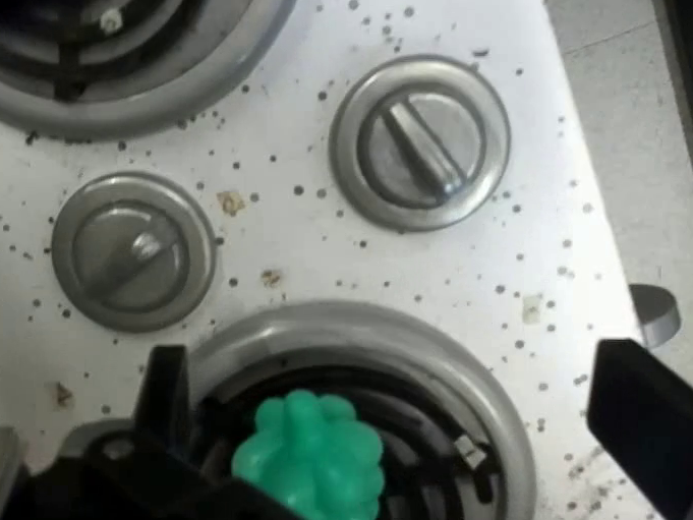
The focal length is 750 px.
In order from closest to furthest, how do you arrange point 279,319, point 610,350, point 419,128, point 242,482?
point 242,482 → point 610,350 → point 419,128 → point 279,319

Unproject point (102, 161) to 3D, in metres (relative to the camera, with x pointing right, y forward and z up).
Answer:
(-0.078, 0.233, 0.032)

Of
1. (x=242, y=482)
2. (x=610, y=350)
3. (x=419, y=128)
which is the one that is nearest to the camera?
(x=242, y=482)

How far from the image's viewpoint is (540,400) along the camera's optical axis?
0.255m

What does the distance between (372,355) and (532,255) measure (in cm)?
5.9

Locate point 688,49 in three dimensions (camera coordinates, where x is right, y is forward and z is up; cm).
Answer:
(32.8, 77.4, 20.4)

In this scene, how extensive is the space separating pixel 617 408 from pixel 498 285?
9.1 cm

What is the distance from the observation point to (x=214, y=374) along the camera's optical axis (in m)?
0.241

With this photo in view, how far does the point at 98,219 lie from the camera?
23.0 centimetres

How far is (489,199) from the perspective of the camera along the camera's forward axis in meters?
0.240

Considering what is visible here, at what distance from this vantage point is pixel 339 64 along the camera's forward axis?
229mm

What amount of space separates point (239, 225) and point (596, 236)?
112mm

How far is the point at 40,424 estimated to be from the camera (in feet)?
0.831

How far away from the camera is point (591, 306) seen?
0.248 m

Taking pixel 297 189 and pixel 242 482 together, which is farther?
pixel 297 189

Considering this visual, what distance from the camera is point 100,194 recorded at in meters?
0.231

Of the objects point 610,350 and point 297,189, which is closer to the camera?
point 610,350

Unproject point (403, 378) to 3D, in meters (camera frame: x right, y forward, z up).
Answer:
(0.018, 0.240, -0.038)

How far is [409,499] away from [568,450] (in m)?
0.057

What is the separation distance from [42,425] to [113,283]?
0.209 feet

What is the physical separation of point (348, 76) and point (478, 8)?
0.138 feet

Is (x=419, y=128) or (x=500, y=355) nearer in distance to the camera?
(x=419, y=128)

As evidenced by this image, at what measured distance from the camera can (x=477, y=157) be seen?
22.7cm
